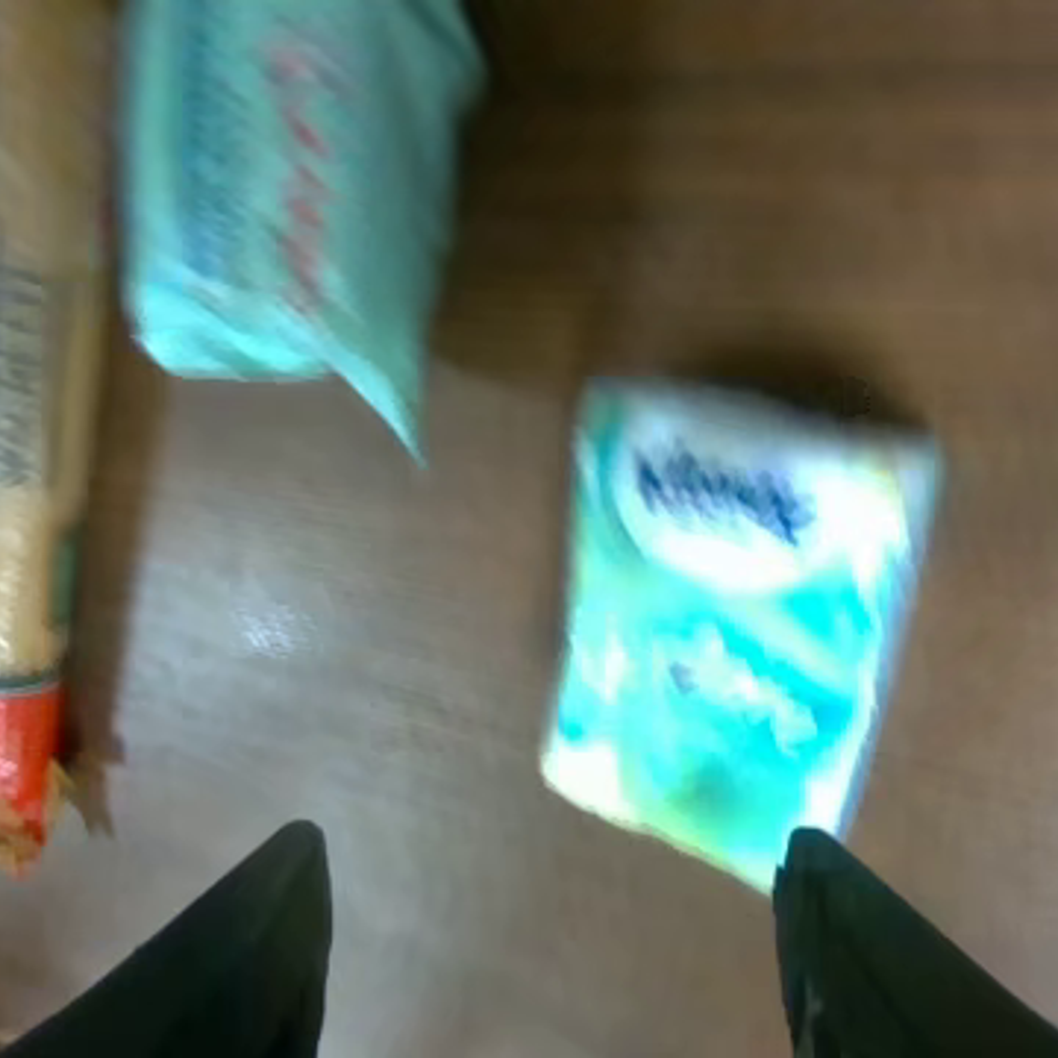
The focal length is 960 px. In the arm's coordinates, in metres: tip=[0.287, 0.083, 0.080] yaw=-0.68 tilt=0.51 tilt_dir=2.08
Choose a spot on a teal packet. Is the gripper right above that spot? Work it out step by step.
Teal packet: pixel (750, 518)
Where the gripper would land: (738, 659)
Error right in the picture ≈ 0.001 m
Error up in the picture ≈ 0.023 m
Picture right, in the arm's axes = (cos(yaw), sin(yaw)) = (cos(-0.68), sin(-0.68)) = (0.778, -0.629)
Picture up, in the arm's axes = (-sin(yaw), cos(yaw)) = (0.629, 0.778)
Move = error right * picture right + error up * picture up = 0.001 * (0.778, -0.629) + 0.023 * (0.629, 0.778) = (0.015, 0.017) m
Target = tip + move = (0.287, 0.083) + (0.015, 0.017) = (0.302, 0.100) m
Length of the move = sqrt(0.015^2 + 0.017^2) = 0.023 m
Lined up (within 0.02 m)? 0.023 >= 0.02, so no
